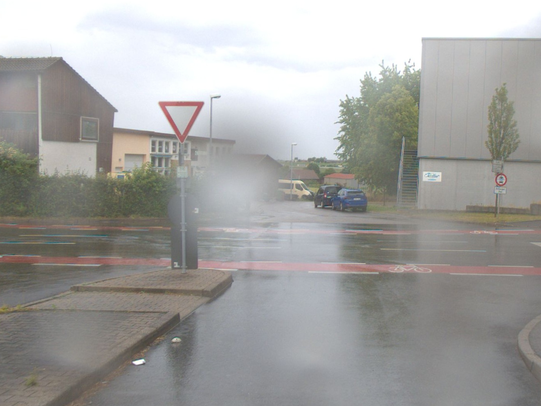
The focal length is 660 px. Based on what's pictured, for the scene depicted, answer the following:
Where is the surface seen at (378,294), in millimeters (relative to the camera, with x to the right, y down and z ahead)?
(1772, 1431, 10797)

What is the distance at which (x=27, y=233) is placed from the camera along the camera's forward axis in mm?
30676

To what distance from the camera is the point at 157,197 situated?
3271cm

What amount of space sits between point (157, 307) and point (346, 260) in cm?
774

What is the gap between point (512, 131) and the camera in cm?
3371

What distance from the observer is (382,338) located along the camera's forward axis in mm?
7435

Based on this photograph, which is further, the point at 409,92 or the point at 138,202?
the point at 409,92

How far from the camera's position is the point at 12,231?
30637 mm

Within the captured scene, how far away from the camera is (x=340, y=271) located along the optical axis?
14.5 metres

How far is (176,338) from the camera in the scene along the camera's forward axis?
24.1 feet

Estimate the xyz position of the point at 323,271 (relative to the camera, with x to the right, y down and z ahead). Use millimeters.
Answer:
(1155, 1415, 14288)

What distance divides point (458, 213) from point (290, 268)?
23610 mm

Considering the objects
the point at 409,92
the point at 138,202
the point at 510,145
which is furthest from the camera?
the point at 409,92

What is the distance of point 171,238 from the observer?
33.4m

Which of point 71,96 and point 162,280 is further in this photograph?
point 71,96

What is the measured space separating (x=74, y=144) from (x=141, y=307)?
34574 millimetres

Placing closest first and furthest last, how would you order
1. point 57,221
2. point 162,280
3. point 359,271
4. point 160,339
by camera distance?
1. point 160,339
2. point 162,280
3. point 359,271
4. point 57,221

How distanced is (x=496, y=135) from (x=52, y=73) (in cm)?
2536

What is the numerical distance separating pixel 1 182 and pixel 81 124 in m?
12.1

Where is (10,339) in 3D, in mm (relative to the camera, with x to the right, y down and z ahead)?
(-2588, 1295, 6802)

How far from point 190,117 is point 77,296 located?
12.1 ft

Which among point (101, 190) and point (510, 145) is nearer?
point (101, 190)

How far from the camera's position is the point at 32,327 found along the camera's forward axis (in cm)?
731
